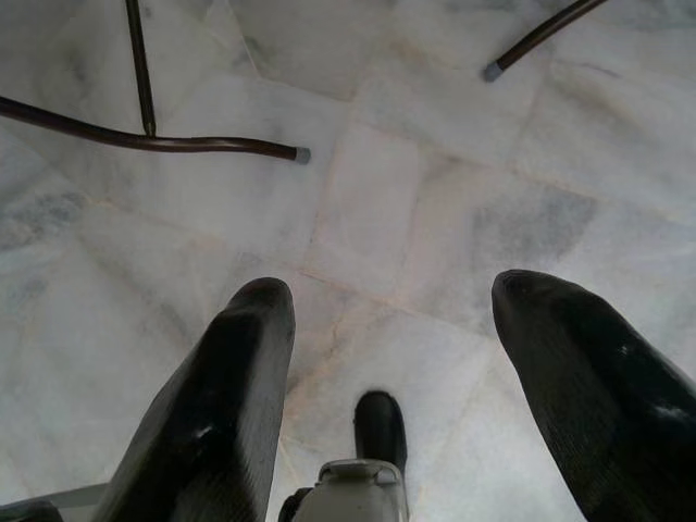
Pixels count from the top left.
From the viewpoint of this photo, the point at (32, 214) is 80.9 cm away.
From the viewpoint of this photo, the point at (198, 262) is 73.0 cm away.
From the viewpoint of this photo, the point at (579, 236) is 65.0 cm away.
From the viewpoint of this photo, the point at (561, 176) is 66.8 cm away.
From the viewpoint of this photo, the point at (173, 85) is 82.0 cm away.
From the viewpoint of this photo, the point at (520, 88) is 70.3 cm away.
